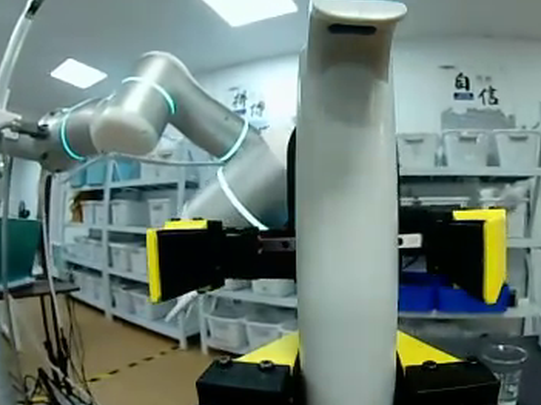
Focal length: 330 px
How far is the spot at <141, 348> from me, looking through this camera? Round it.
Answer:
I'd say 235 cm.
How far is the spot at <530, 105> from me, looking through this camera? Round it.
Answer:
I'd say 181 cm.
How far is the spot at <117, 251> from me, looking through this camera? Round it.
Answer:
I'd say 300 cm.
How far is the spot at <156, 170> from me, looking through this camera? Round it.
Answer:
I'd say 276 cm.
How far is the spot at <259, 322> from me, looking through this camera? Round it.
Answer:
I'd say 217 cm.
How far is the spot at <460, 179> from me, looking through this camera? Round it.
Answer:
I'd say 193 cm.
